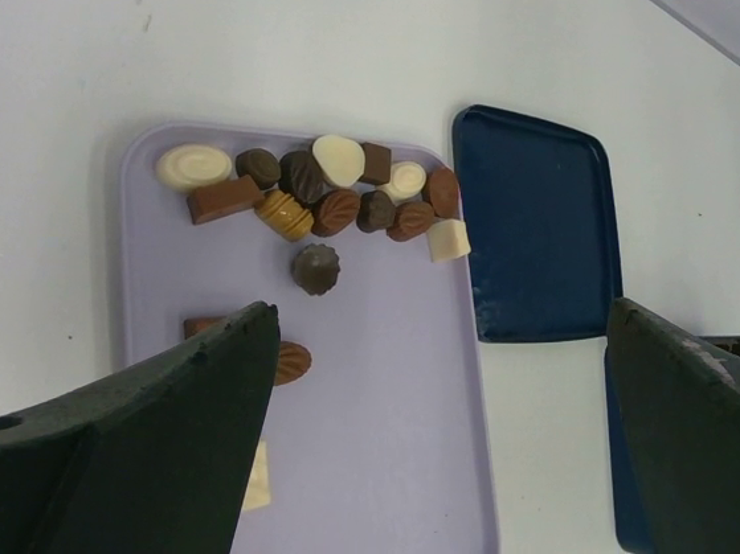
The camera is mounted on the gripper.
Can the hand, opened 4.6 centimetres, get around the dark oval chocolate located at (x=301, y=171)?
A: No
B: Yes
B
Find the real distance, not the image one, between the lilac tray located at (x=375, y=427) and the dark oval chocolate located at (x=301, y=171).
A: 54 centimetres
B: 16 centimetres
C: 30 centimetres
B
